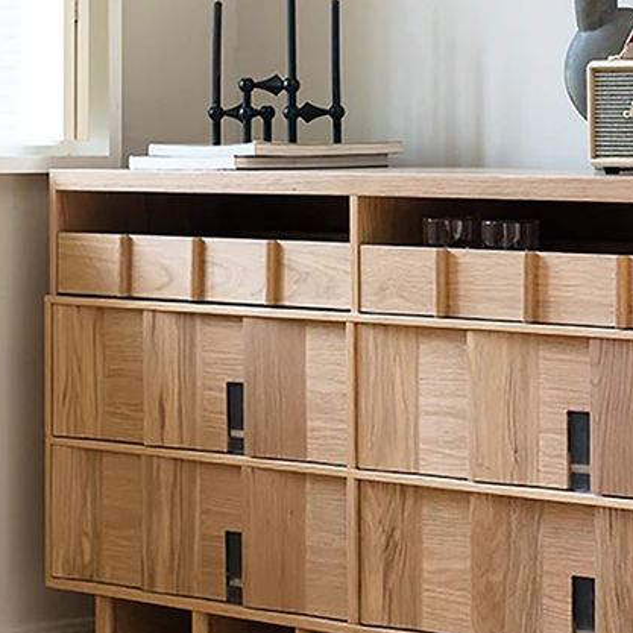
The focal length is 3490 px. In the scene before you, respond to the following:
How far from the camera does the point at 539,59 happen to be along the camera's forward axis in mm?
5546

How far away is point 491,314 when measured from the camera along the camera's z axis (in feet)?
15.6

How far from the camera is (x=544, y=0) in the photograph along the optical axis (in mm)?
5527

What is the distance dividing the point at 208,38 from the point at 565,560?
191 cm

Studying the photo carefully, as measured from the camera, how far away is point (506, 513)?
4.76 m

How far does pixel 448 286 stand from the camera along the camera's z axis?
4.84 meters

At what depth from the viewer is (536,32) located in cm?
555

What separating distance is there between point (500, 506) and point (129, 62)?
1651 millimetres

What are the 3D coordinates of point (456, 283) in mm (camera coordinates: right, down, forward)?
(193, -46, 4829)

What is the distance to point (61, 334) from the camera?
18.8ft

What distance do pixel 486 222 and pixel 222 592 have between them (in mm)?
834

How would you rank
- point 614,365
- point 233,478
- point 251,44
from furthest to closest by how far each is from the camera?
point 251,44
point 233,478
point 614,365

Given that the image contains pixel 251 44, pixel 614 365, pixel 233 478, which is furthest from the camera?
pixel 251 44

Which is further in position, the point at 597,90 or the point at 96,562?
the point at 96,562

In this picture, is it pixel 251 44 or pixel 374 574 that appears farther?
pixel 251 44

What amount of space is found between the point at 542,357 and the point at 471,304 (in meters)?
0.18

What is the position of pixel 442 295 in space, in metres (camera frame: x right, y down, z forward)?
(0.17, -0.03, 4.84)

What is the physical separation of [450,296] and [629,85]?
40 cm

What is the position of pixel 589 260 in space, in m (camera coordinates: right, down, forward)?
(0.36, -0.07, 4.56)

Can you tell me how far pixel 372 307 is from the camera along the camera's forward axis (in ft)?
16.4

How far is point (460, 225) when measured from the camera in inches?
196

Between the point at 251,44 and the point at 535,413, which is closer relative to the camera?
the point at 535,413

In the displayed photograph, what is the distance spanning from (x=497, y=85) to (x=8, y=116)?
2.93 feet
